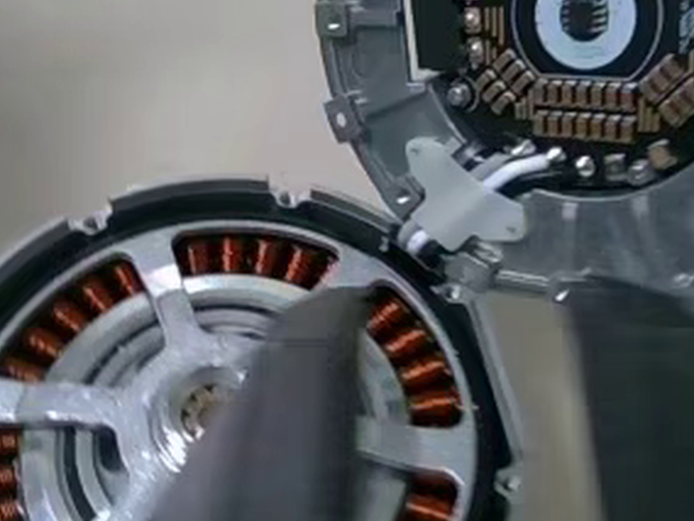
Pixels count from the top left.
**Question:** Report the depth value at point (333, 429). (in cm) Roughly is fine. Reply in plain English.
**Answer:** 8 centimeters or so.

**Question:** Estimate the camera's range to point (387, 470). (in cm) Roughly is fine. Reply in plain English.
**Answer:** The camera is 14 centimeters from point (387, 470).

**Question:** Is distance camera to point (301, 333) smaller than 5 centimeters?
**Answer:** no

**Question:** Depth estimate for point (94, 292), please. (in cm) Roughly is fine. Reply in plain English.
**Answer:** Depth: 13 centimeters.

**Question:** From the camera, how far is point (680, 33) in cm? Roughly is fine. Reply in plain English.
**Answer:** 13 centimeters.

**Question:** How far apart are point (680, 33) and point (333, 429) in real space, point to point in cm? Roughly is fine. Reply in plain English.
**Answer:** Estimated: 8 centimeters.

